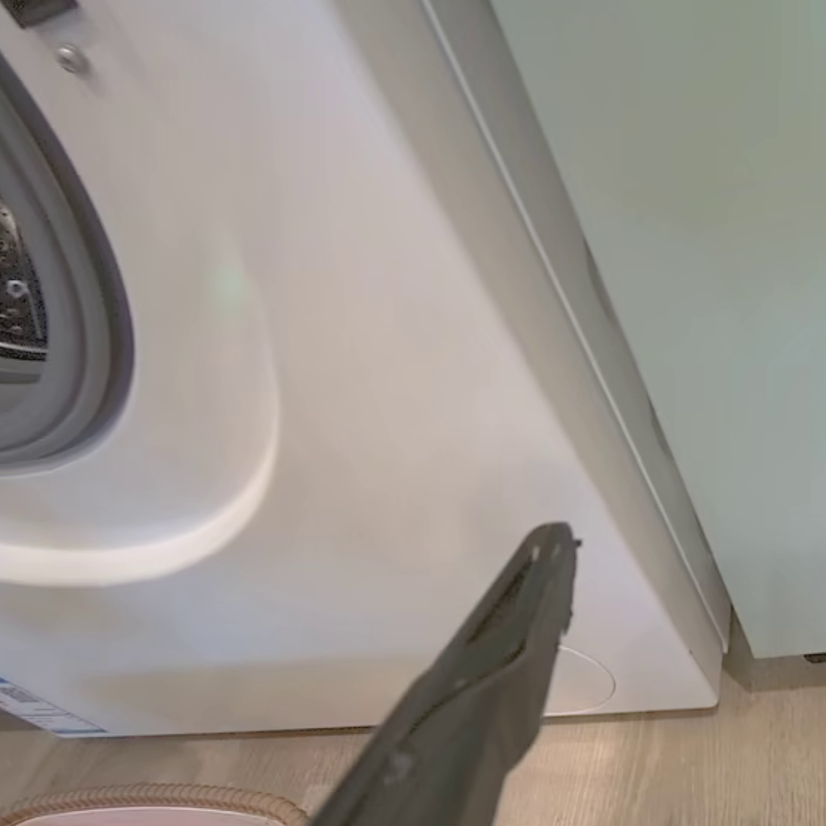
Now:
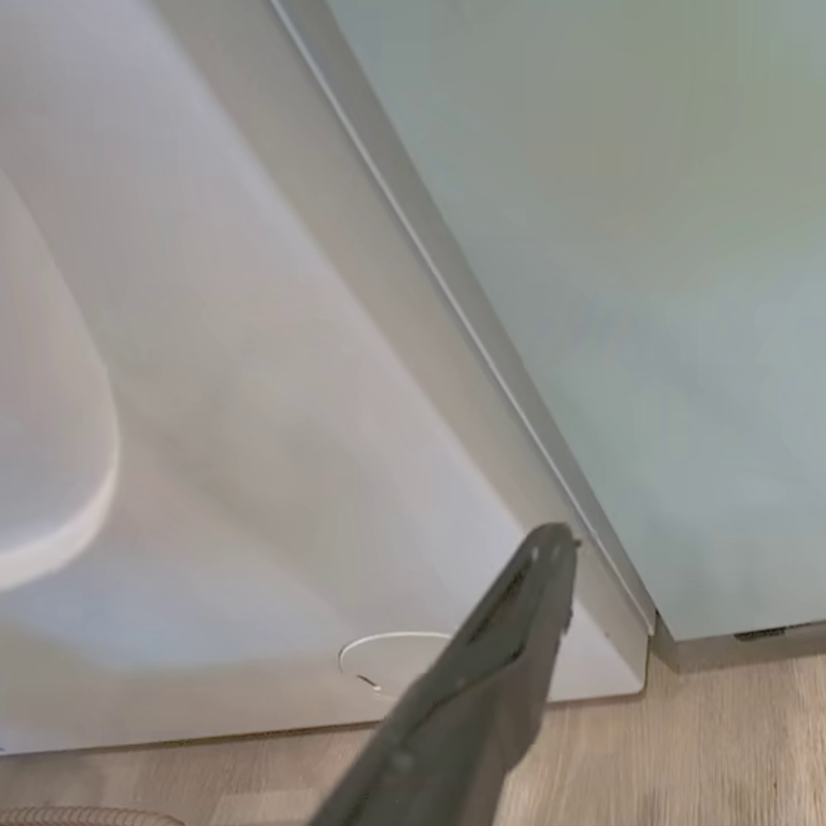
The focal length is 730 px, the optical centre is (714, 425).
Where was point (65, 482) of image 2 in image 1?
[212, 482]
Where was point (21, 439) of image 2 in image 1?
[179, 441]
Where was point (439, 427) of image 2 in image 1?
[562, 445]
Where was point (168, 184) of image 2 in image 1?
[360, 224]
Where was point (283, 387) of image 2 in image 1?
[430, 403]
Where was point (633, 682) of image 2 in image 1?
[710, 697]
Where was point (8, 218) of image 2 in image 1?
[206, 247]
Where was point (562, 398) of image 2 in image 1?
[676, 421]
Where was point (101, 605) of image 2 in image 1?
[228, 597]
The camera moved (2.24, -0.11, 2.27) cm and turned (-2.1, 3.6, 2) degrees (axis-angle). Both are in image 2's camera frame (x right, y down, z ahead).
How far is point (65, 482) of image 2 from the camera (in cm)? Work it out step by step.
Match in image 1: (212, 482)
Lens distortion: too large to triangulate
Depth by eye ≈ 32.2 cm
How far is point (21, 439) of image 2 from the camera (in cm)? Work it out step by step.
Match in image 1: (179, 441)
Lens distortion: too large to triangulate
Depth by eye ≈ 30.4 cm
